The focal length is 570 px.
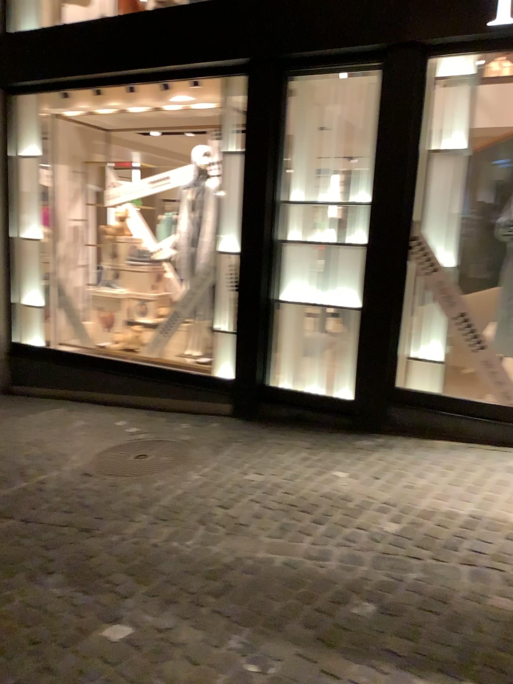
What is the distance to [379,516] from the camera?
9.59ft

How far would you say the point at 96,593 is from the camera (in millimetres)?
2285

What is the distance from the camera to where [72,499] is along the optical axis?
3.26 meters

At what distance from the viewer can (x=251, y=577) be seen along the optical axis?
2406mm

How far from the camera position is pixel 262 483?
11.1 feet

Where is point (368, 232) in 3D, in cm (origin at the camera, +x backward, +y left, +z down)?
(-399, -79, -72)

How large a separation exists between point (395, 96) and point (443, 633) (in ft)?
10.6

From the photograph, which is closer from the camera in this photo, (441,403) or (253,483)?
(253,483)

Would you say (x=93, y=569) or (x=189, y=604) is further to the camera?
(x=93, y=569)

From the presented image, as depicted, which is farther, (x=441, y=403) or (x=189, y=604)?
(x=441, y=403)

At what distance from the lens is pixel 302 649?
195 cm

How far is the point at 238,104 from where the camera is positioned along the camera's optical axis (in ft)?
14.1

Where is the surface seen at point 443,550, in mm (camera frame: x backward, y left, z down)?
(-2578, -852, 978)

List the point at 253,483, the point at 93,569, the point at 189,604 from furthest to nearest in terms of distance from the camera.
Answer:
the point at 253,483 → the point at 93,569 → the point at 189,604

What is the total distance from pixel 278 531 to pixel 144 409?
2401 mm

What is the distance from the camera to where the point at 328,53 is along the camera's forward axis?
3859 mm

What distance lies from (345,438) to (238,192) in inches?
79.3

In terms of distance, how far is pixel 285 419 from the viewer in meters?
4.43

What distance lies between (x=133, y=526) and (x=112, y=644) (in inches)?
36.9

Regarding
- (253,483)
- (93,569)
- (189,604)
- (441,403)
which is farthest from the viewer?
(441,403)

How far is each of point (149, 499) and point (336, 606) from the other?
1.38 m

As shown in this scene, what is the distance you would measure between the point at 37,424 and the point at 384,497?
2.93m

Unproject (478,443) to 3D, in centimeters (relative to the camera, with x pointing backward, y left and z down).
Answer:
(-384, -150, 74)
